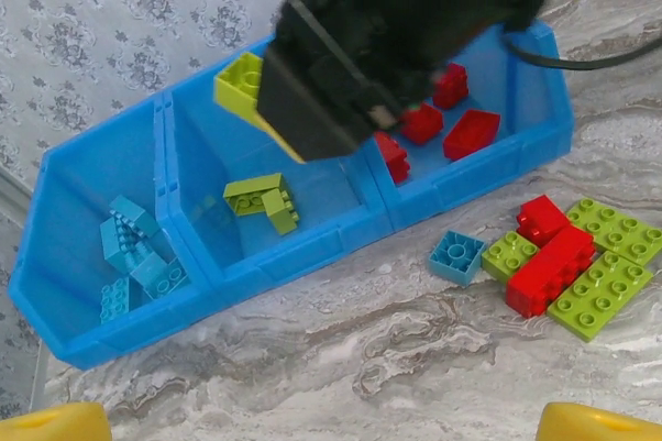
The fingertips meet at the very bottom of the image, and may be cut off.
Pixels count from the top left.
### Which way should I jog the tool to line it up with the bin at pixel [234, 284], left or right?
left

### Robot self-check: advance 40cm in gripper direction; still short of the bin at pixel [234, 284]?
no

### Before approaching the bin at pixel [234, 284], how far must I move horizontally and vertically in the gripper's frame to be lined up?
7.1cm to the left and 9.6cm down

